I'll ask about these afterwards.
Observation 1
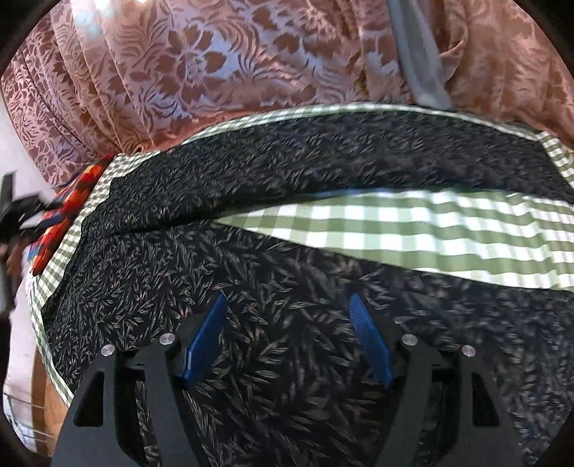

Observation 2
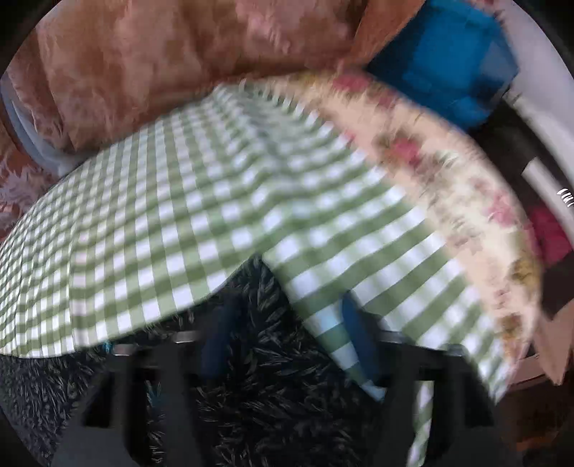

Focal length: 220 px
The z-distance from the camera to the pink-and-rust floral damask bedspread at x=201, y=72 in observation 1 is 31.7 centimetres.
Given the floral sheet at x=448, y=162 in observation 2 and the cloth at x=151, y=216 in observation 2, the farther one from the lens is the floral sheet.
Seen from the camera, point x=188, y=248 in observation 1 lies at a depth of 18.5 centimetres.
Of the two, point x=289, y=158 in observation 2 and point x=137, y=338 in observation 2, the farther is point x=289, y=158 in observation 2.
